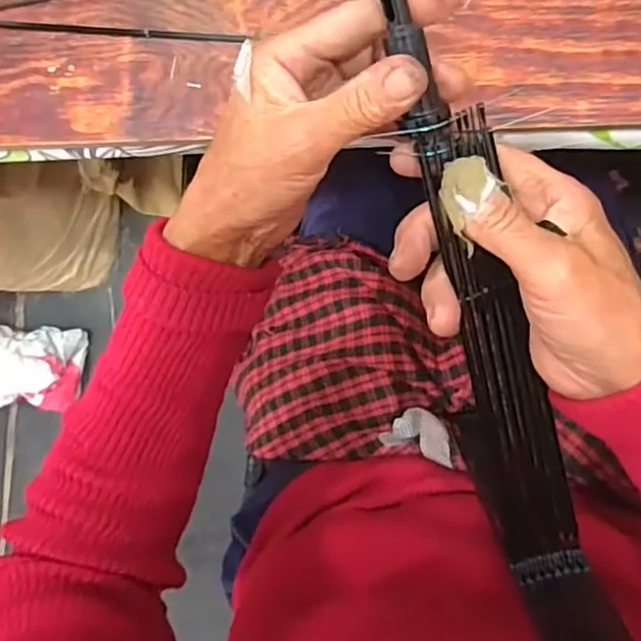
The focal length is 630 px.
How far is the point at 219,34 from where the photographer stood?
0.398 meters

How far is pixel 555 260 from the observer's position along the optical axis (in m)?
0.247

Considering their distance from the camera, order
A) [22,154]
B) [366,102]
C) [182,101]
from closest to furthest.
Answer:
[366,102] < [182,101] < [22,154]

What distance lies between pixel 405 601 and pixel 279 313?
306mm

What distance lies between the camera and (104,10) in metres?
0.408

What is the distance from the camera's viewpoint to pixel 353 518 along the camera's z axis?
45.9cm

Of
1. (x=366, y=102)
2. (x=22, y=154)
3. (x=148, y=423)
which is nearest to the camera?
(x=366, y=102)

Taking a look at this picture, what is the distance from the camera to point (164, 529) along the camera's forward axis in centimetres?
36.7

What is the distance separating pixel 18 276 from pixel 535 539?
101.2 cm

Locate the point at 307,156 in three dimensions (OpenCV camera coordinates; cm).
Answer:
(-0.6, -7.0, 25.7)

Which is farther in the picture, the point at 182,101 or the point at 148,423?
the point at 182,101

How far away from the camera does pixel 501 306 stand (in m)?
0.297

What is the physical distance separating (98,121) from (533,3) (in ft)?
0.975

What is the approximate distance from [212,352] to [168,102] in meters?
0.186

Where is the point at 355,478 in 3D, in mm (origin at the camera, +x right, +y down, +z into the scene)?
(26, 107, 495)

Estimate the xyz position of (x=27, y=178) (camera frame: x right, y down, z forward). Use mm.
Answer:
(-432, -216, 916)

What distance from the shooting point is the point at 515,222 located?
25.8 centimetres

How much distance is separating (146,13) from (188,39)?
36mm

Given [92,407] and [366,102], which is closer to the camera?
[366,102]

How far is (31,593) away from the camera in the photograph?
312 mm

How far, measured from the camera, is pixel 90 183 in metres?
1.033

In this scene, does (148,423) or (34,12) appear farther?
(34,12)

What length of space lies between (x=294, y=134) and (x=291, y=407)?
0.327m
